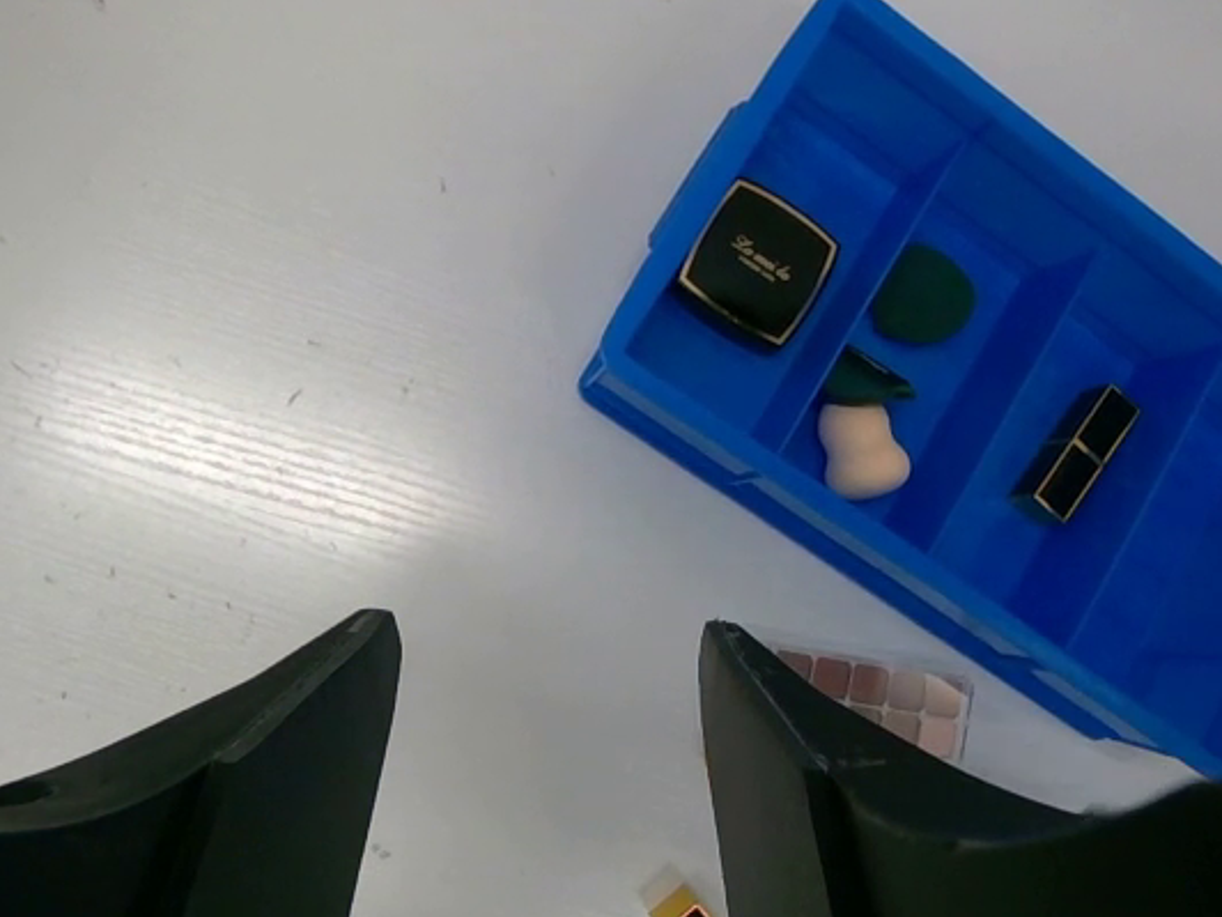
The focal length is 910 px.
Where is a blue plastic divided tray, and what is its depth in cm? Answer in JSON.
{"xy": [1147, 617], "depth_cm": 47.8}
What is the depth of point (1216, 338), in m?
0.425
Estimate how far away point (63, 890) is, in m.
0.057
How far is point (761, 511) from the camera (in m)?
0.438
